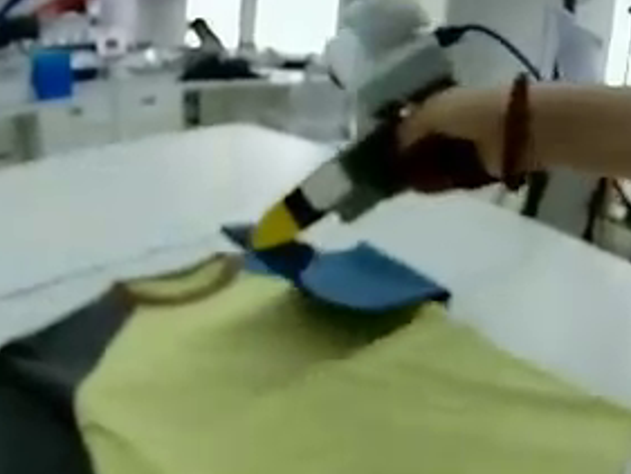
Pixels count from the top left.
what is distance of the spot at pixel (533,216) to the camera About 98.5 cm.
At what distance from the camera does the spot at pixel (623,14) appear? About 321.2 cm.
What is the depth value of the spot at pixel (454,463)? About 27.6 cm from the camera.
